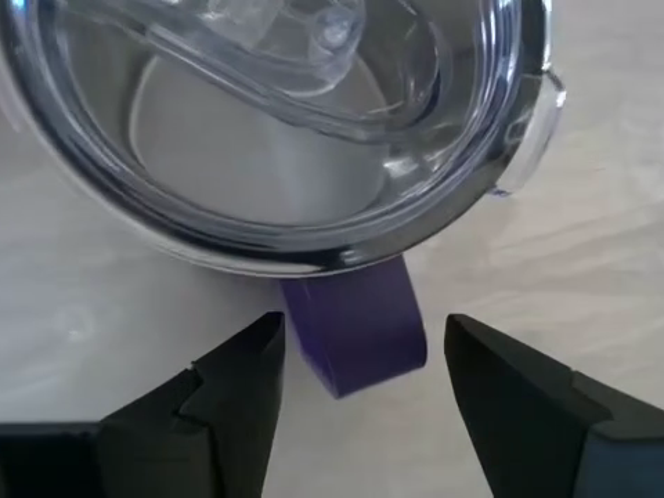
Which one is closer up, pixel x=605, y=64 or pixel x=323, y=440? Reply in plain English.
It looks like pixel x=323, y=440 is nearer.
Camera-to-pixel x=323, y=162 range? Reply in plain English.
Approximately 196 mm.
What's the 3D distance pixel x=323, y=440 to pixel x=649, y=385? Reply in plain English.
It comes to 186 mm.
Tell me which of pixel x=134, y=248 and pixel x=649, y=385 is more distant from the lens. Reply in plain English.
Pixel x=649, y=385, by depth.
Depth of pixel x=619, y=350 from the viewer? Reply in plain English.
Around 244 mm.
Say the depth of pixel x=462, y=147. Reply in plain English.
Pixel x=462, y=147 sits about 106 mm away.
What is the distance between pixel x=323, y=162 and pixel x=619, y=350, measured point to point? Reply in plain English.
That's roughly 192 mm.
